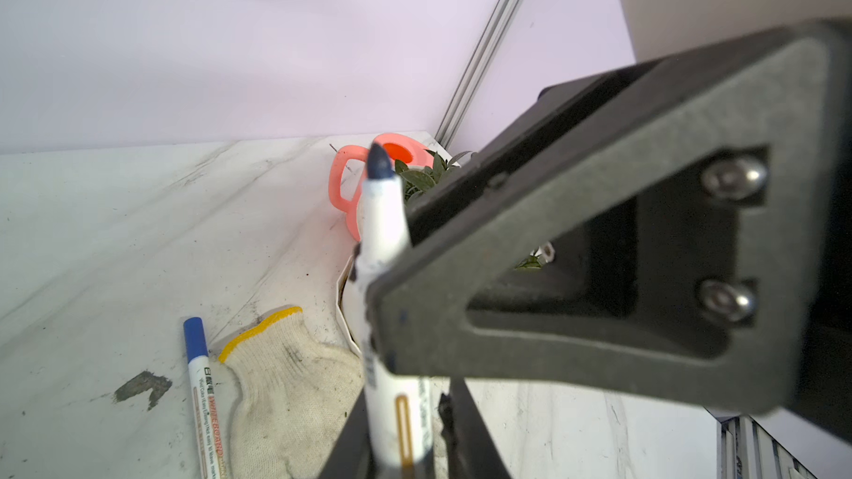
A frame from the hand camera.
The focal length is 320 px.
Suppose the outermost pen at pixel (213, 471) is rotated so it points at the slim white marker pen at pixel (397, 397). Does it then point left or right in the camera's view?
Right
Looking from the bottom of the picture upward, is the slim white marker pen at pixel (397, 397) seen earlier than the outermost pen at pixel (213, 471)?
No
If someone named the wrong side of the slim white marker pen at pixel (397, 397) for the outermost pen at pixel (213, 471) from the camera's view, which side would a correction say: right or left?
Left
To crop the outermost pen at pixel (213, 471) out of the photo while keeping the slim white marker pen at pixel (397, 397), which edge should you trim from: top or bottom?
Bottom
